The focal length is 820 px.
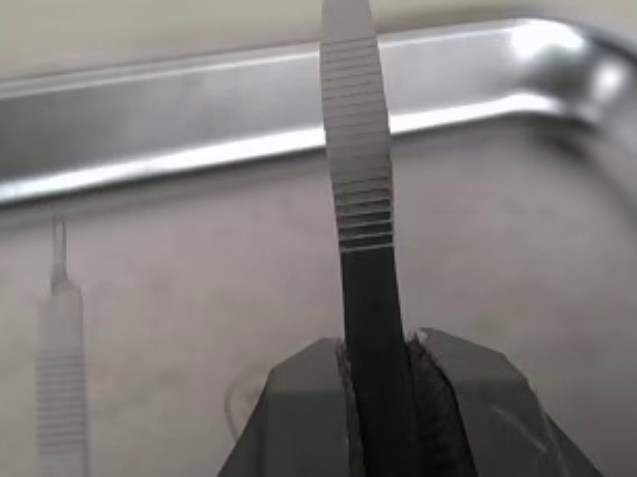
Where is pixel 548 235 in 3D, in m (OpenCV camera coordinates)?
(0.062, -0.001, 0.220)

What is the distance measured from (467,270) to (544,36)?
2.87 inches

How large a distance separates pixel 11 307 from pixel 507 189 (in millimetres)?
133

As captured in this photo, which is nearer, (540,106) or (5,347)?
(5,347)

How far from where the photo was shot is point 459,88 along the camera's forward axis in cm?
23.1

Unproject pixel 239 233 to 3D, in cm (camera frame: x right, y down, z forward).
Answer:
(-1.9, -0.1, 20.2)

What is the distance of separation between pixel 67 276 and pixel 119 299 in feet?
0.041

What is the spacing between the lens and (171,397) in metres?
0.168

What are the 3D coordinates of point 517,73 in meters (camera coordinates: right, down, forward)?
(0.057, -0.047, 0.236)

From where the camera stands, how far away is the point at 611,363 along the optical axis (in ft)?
0.640

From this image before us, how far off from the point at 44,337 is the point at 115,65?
62 millimetres

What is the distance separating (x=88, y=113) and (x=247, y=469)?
0.132 m

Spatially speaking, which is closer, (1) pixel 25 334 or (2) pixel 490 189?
(1) pixel 25 334

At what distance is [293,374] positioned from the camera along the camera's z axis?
3.28 inches

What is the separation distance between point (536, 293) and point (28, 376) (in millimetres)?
123

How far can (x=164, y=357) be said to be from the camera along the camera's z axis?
0.174 meters

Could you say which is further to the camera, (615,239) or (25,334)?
(615,239)

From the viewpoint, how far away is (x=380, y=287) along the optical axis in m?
0.093

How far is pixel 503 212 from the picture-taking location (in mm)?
223

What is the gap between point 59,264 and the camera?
18.2cm

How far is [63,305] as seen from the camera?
0.177m
